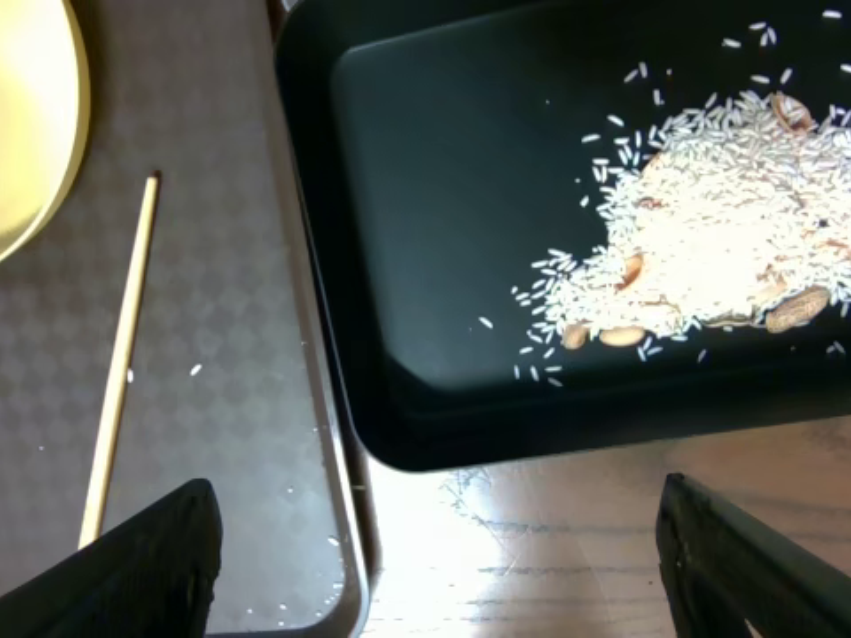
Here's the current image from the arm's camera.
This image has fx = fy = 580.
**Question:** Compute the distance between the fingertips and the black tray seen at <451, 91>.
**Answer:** approximately 19.6 cm

